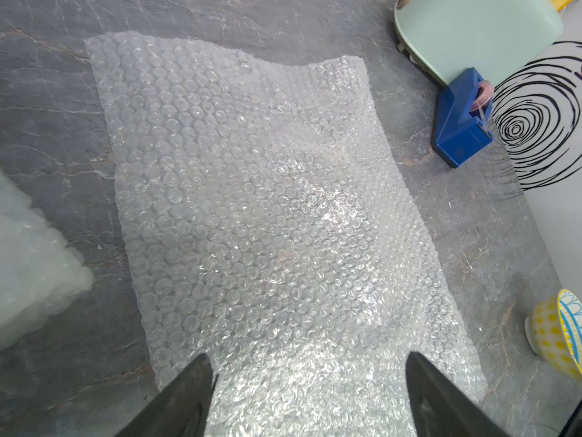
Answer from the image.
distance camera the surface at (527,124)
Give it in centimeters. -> 55.1 cm
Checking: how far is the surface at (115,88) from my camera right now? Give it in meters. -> 0.179 m
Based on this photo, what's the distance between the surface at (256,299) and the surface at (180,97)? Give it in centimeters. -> 15.6 cm
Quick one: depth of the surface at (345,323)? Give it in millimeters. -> 205 mm
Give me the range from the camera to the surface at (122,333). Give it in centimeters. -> 14.3 cm
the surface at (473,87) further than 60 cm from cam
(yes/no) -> no
